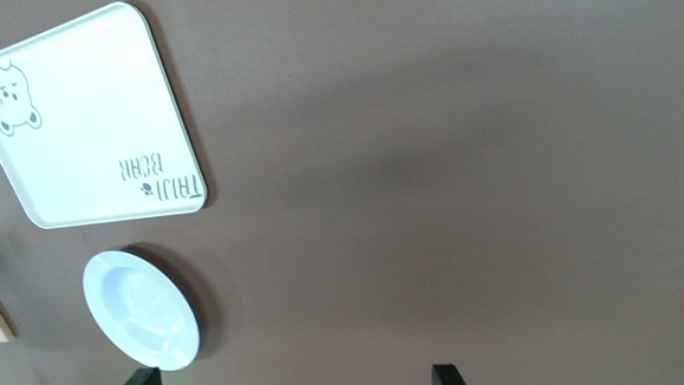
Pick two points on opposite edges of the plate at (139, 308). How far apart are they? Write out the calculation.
Actual size ≈ 22.4 cm
Edges: (89, 259), (192, 362)
Size in pixels = sqrt((192 - 89)^2 + (362 - 259)^2) = 146 px
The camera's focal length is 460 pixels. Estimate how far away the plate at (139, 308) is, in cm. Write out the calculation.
Depth = focal length * actual size / size in pixels = 460 * 22.4 / 146 = 70.6 cm
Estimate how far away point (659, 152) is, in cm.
38.8
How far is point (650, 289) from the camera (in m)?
0.44
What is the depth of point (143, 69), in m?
0.55
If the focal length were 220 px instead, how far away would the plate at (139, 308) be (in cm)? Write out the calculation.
Depth = focal length * actual size / size in pixels = 220 * 22.4 / 146 = 33.8 cm
